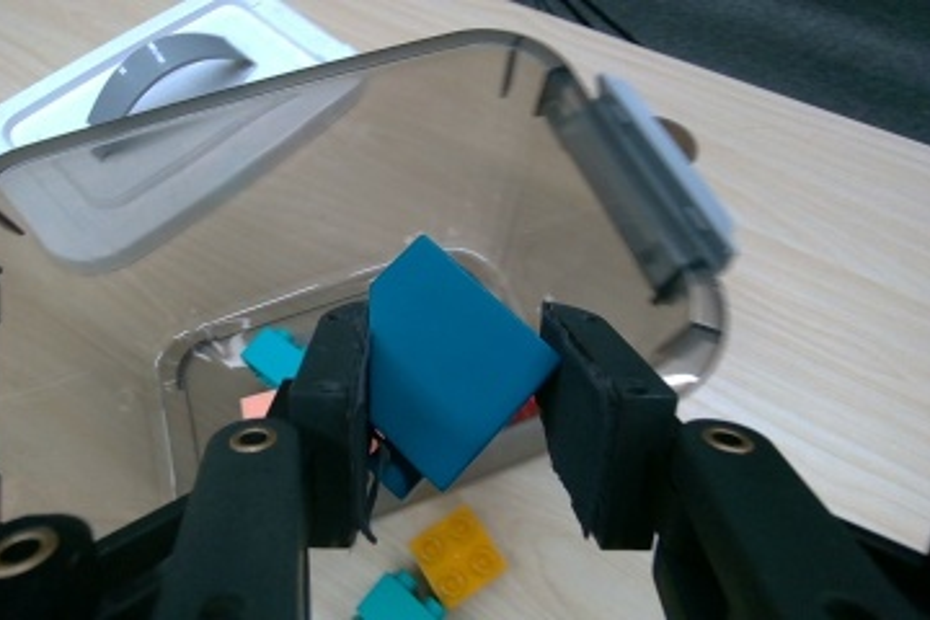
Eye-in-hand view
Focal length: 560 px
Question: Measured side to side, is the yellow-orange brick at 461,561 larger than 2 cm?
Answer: yes

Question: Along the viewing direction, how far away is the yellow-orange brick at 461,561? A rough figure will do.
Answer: around 24 cm

